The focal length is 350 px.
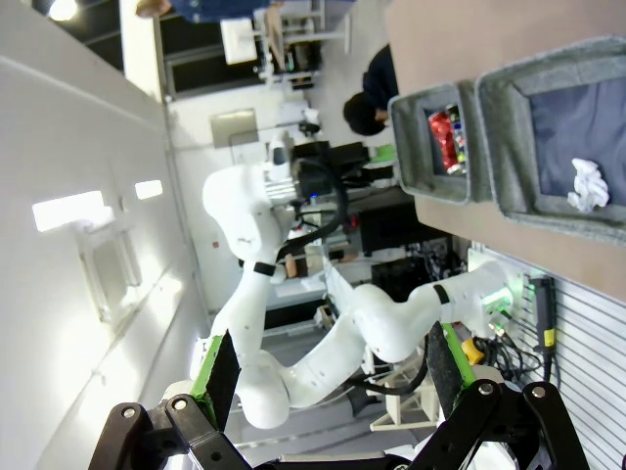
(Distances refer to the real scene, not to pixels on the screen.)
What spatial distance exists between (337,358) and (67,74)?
3.220 meters

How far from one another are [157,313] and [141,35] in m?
3.828

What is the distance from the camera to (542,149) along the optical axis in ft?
1.465

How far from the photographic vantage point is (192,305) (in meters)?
5.092

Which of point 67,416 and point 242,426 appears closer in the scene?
point 67,416

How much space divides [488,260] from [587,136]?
57.5cm

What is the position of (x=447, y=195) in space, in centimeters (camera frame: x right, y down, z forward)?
(28.3, -9.9, 69.8)

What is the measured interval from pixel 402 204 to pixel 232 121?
13.656ft

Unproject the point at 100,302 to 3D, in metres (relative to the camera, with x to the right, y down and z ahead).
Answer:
(-1.680, 0.467, 2.504)

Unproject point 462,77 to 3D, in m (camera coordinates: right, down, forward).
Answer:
(0.297, -0.324, 0.606)

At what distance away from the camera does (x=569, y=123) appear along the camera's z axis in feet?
1.244

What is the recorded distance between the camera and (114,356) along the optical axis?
8.141ft

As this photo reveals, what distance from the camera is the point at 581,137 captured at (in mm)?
365

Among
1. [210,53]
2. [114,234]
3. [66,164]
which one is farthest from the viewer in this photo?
[210,53]

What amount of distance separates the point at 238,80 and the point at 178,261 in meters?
2.947

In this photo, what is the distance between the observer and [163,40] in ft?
15.538

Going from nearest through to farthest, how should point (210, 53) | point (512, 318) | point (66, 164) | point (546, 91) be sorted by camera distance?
point (546, 91) < point (512, 318) < point (66, 164) < point (210, 53)

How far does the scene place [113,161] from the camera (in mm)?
3210

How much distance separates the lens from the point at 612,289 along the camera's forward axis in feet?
1.184

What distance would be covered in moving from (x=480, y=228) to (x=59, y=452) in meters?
2.281

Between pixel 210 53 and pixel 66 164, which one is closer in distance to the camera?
pixel 66 164

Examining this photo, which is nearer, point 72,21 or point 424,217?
point 424,217

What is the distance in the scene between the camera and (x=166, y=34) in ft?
15.391
